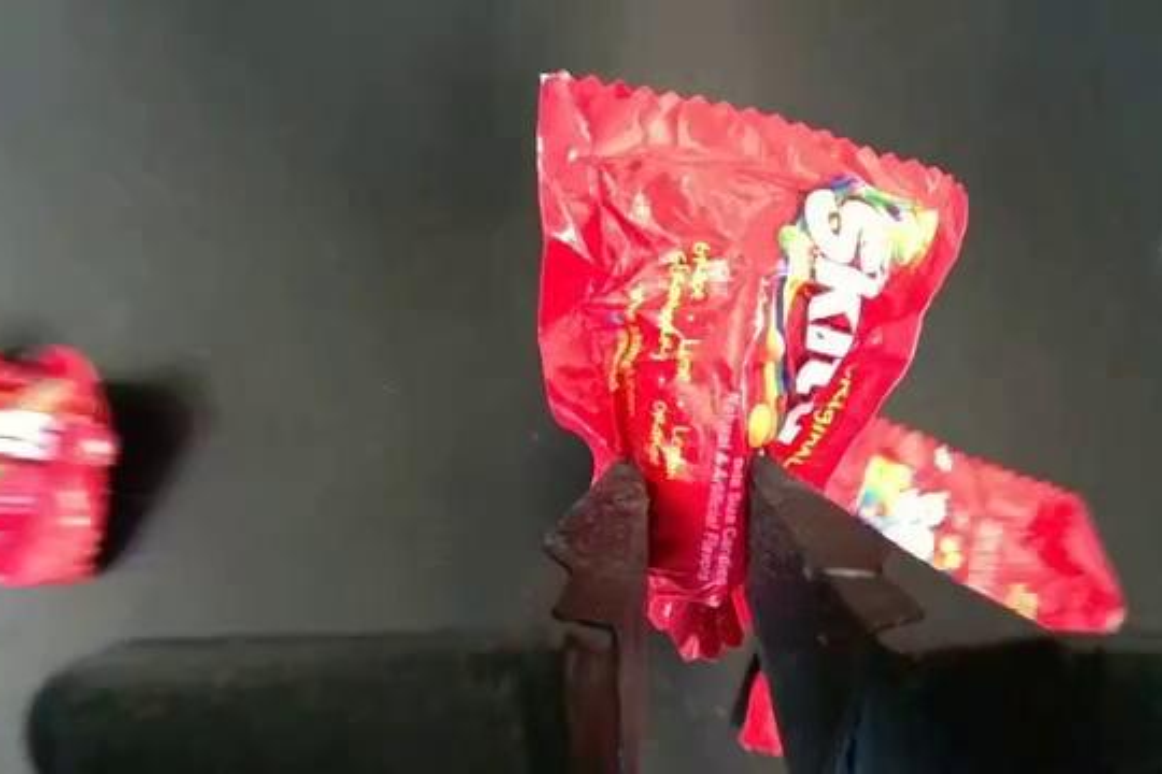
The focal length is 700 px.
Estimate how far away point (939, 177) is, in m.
0.111
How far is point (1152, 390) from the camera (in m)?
0.176
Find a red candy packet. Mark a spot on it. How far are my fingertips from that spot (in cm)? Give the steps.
Where the fingertips would meet: pixel (688, 501), depth ≈ 10.9 cm
Red candy packet: pixel (24, 437), depth ≈ 15.1 cm
Ahead = object depth - fingertip depth = 15.1 - 10.9 = 4.2 cm
Right of the fingertips ≈ -14.1 cm
Down from the fingertips ≈ -0.6 cm
Straight-line distance = √(ahead² + right² + down²) = √(4.2² + (-14.1)² + (-0.6)²) = 14.7 cm
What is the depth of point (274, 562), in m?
0.170
